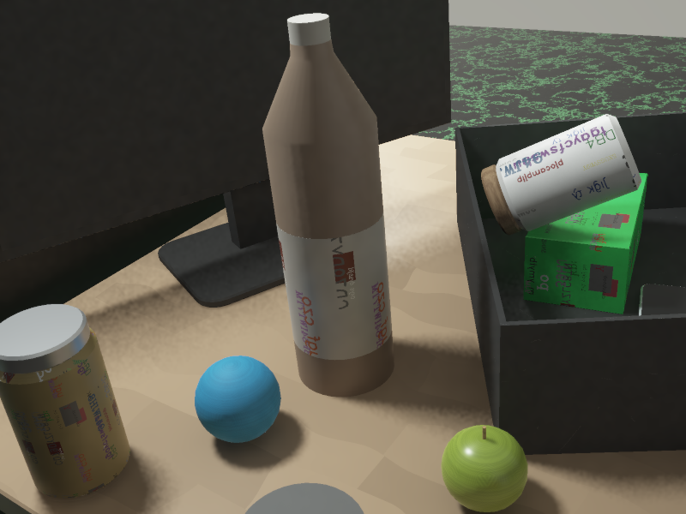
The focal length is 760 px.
Of the ball at pixel [237, 398] and the monitor at pixel [185, 117], nearest the camera position is the ball.
The camera sees the box at pixel [586, 255] at a depth of 0.703 metres.
Of the spot at pixel [241, 281] and the bottle at pixel [329, 217], the one in front from the camera's view is the bottle at pixel [329, 217].
Measured from the camera, the spot at pixel [266, 14] is 0.787 metres away.
